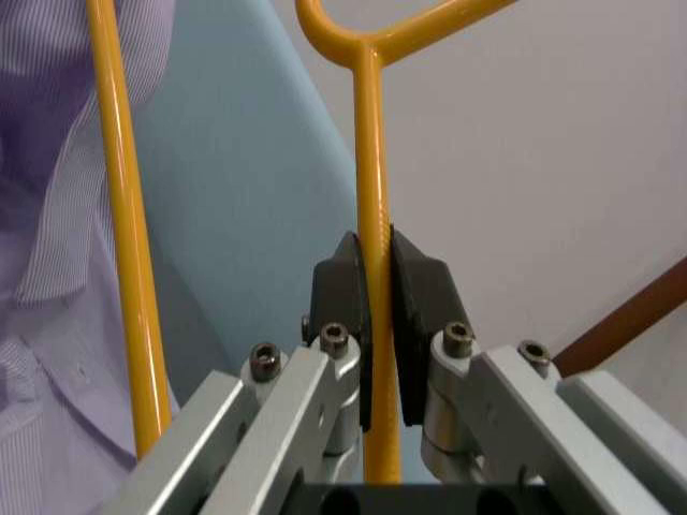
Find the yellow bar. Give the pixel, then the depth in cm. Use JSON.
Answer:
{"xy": [370, 204], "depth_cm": 12.1}

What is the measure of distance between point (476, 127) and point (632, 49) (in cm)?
31.1

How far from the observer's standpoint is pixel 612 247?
69.3cm

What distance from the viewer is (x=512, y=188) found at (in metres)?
0.692

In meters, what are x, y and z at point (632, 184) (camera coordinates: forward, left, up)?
(0.682, -0.580, 0.112)

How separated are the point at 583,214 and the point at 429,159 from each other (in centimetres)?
31.8

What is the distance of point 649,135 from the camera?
67.3 cm

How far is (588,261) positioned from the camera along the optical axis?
0.697 m

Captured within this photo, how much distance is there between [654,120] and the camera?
67.0cm

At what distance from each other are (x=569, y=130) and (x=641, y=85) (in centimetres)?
14.6

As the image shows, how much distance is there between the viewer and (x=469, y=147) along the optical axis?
2.263 ft

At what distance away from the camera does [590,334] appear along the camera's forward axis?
711mm

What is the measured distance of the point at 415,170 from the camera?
2.302 ft

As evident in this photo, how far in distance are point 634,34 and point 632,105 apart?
0.320 ft

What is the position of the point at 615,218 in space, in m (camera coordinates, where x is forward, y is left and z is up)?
(0.689, -0.551, 0.061)
